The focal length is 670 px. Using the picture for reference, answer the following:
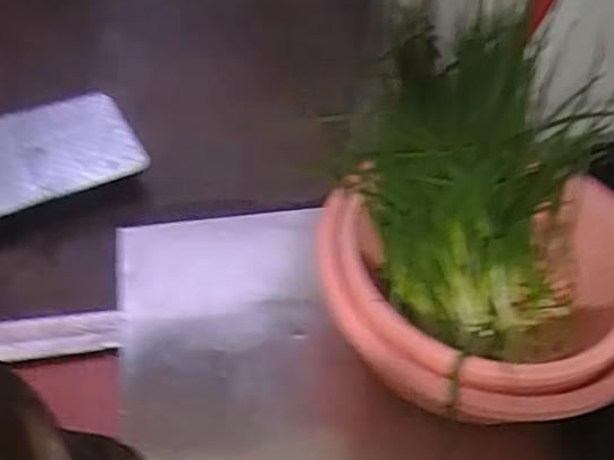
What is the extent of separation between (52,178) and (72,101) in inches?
21.40

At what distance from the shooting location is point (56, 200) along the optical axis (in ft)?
6.95

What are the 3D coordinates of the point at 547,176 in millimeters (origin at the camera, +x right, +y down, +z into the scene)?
(220, -49, 618)

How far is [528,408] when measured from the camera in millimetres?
498

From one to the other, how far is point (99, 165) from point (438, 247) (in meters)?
1.74

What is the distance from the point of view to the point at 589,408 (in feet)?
1.63

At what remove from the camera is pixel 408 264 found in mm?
623

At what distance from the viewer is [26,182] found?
2.13 meters

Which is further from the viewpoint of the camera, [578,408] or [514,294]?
[514,294]

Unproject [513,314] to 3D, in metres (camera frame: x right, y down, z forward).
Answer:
(0.187, 0.076, 0.613)

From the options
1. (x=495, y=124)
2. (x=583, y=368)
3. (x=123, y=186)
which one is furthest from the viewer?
(x=123, y=186)

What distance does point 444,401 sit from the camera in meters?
0.51

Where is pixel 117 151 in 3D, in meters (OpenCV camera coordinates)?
(-0.664, -0.274, 2.334)

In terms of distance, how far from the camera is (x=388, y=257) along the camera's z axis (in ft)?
2.08

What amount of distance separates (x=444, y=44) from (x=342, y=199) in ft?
0.56

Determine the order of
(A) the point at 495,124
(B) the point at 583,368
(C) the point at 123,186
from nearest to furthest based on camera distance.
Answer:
(B) the point at 583,368 → (A) the point at 495,124 → (C) the point at 123,186

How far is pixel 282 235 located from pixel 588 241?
0.31 m

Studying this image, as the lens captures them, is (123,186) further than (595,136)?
Yes

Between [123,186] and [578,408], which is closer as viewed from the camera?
[578,408]

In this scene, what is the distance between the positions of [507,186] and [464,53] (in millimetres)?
140

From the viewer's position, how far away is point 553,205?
621 mm

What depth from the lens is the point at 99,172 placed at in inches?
84.22

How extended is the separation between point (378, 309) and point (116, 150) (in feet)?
6.56
